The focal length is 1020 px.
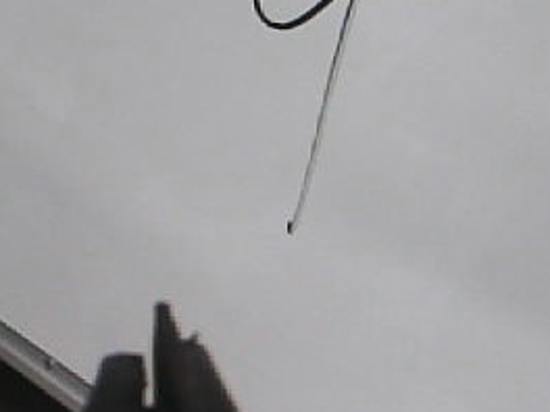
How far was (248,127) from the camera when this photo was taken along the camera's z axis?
1.410 feet

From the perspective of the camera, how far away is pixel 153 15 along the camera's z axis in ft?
1.458

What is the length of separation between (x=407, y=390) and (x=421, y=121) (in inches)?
4.17

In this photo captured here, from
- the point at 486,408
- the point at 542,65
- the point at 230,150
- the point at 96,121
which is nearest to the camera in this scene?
the point at 542,65

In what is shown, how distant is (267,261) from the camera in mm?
437

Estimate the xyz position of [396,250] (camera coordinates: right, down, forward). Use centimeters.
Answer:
(4.6, 1.7, 40.6)

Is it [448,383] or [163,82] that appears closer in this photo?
[448,383]

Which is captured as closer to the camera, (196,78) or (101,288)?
(196,78)

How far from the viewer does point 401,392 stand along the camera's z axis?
0.417 metres

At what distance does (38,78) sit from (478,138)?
216 mm

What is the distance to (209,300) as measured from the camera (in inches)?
17.98

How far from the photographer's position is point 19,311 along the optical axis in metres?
0.519

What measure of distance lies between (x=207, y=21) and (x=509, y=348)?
0.175m

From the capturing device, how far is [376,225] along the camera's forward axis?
1.340ft

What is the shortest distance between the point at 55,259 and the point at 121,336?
5.2 cm

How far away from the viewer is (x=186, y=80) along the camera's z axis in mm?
441

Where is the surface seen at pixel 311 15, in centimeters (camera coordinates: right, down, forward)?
(1.4, -7.5, 40.6)

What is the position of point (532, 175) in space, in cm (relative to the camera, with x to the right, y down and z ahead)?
(8.8, -1.1, 37.3)

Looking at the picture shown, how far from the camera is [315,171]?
1.370ft

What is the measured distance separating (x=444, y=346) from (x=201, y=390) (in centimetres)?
31.1

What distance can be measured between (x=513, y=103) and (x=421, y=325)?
0.305 ft

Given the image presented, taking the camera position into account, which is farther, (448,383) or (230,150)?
(230,150)

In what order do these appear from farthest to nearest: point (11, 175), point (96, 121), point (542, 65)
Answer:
point (11, 175) → point (96, 121) → point (542, 65)
